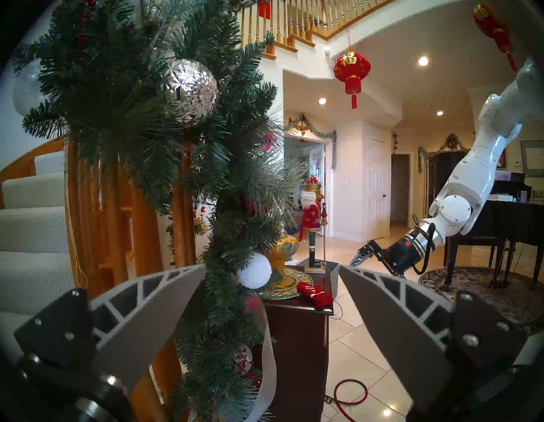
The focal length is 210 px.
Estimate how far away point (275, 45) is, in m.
2.024
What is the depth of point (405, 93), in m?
3.016
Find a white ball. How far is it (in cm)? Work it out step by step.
Location: (255, 274)
Endpoints: (244, 286), (266, 258)
Size in pixels = sqrt((266 - 244)**2 + (286 - 258)**2) = 36 px
Real size ~ 6.7 cm
Depth = focal length * real size / size in pixels = 210 * 6.7 / 36 = 39.1 cm
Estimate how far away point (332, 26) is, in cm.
213.2
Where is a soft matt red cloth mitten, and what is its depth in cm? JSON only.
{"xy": [314, 293], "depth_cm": 57.2}
